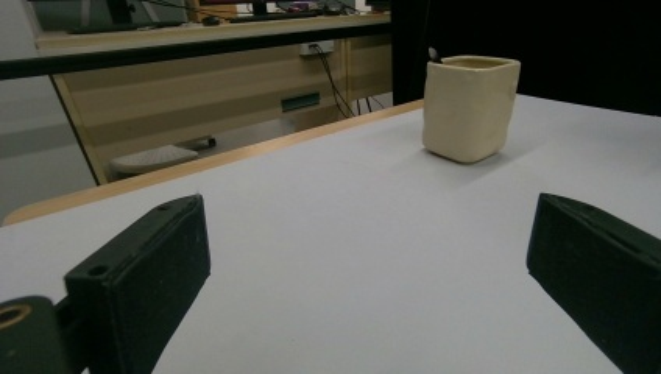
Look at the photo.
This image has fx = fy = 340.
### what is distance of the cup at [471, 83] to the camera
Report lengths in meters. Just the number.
0.346

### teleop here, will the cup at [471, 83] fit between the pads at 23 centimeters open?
yes

